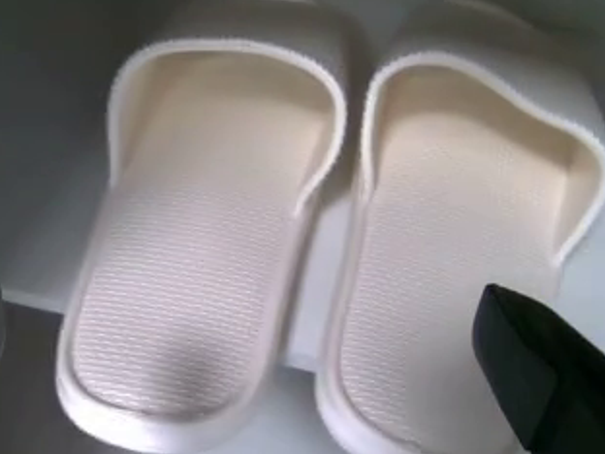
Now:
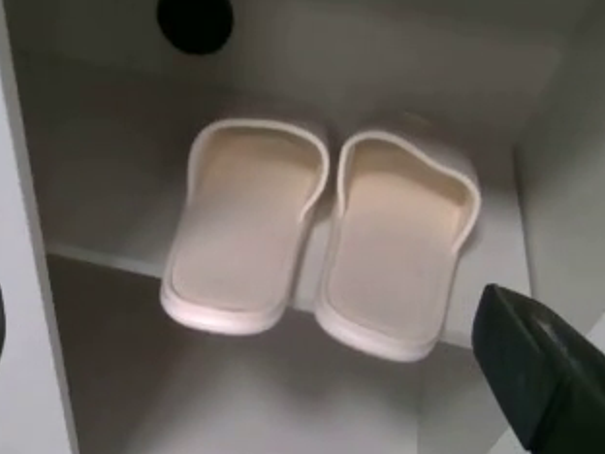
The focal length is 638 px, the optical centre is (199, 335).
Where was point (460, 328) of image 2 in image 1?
hidden
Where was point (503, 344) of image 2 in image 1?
on the gripper
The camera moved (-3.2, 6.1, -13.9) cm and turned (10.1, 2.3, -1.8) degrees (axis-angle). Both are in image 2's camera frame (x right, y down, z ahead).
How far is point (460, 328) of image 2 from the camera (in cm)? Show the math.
Match in image 1: hidden, so can't triangulate
Depth ~ 32.3 cm
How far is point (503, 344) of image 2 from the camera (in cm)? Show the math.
Match in image 1: it moves with the camera, so can't triangulate
Depth ~ 11.5 cm
